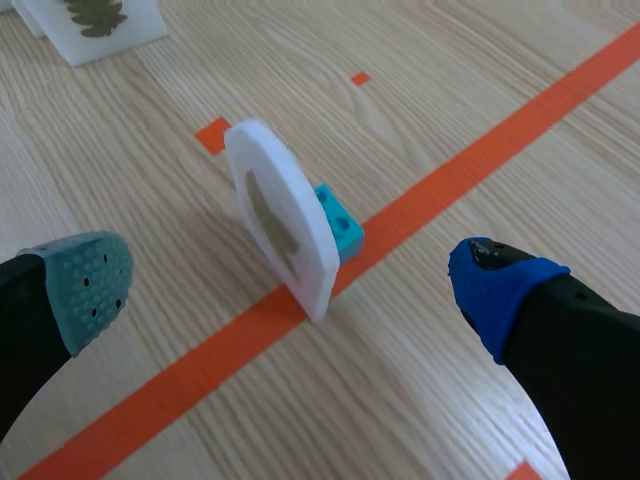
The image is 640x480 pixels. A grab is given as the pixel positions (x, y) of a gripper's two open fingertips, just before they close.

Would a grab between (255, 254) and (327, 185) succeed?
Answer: Yes

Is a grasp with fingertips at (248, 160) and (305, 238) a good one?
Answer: No

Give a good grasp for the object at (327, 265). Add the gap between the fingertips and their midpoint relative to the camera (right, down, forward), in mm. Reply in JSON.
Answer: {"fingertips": [[242, 233], [321, 182]], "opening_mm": 32, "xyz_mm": [-15, -10, 134]}

